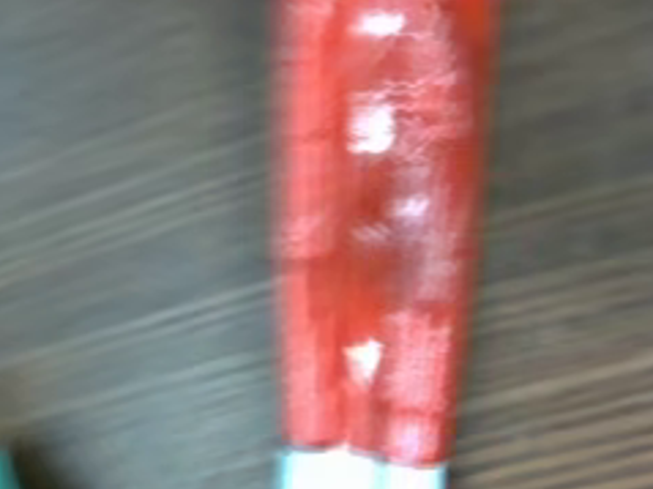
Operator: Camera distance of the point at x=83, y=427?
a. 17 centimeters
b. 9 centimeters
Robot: a.
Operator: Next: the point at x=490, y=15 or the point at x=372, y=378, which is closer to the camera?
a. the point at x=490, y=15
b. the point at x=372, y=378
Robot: a.
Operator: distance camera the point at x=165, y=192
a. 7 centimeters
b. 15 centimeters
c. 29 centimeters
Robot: b.
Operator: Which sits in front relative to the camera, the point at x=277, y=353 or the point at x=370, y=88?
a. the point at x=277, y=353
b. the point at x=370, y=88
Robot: b.
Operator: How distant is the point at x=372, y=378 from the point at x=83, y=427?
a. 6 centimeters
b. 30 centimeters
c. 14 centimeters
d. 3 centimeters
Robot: a.
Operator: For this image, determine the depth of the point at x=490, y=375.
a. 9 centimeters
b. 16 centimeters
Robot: b.
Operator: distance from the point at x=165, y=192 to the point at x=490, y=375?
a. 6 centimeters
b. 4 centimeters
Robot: a.
